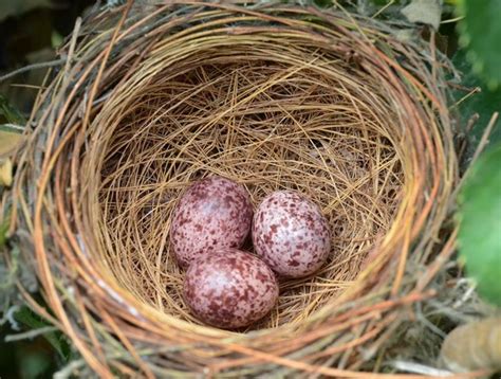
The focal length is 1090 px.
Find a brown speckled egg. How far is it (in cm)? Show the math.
Location: (229, 288)
Opposite edges: (184, 286), (277, 291)
Size in the image = sqrt((277 - 184)^2 + (291 - 286)^2) = 93 px
Actual size ≈ 2.1 cm
Depth = focal length * actual size / size in the image = 1090 * 2.1 / 93 = 24.6 cm
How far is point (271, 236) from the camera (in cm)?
25.5
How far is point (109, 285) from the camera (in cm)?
22.1
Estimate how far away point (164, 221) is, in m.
0.271
